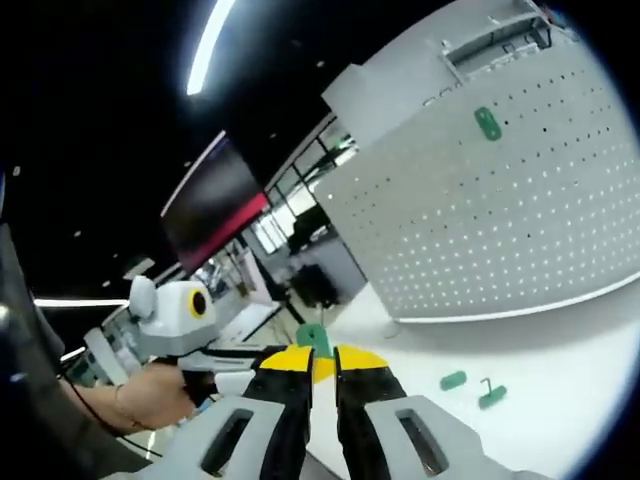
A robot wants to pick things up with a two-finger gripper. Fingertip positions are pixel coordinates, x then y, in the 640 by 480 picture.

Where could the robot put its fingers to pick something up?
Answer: [[451, 371], [456, 391]]

